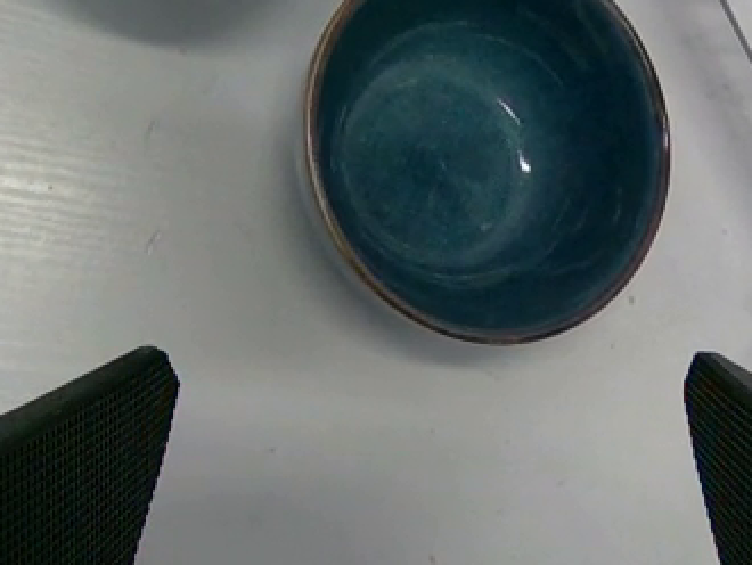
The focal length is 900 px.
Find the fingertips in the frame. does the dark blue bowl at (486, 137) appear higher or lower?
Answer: The dark blue bowl at (486, 137) is higher in the frame.
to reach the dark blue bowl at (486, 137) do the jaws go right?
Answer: yes
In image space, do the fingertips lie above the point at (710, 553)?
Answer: Yes.
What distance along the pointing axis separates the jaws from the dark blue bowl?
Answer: The remaining forward travel before the fingers are even with the dark blue bowl is 19.1 centimetres.
